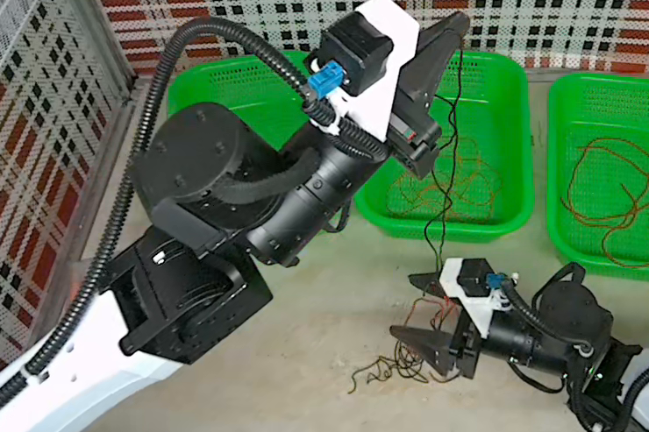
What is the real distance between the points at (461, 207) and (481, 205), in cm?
3.2
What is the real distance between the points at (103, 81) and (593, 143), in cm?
91.1
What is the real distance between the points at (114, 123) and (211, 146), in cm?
100.7
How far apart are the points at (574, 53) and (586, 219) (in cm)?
38.3
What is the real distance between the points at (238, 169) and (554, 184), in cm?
71.0
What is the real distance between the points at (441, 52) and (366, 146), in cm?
9.4
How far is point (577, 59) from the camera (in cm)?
126.8
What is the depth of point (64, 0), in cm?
108.0
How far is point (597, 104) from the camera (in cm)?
119.6
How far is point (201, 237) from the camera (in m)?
0.364
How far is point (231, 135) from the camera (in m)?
0.334
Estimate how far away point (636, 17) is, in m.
1.193
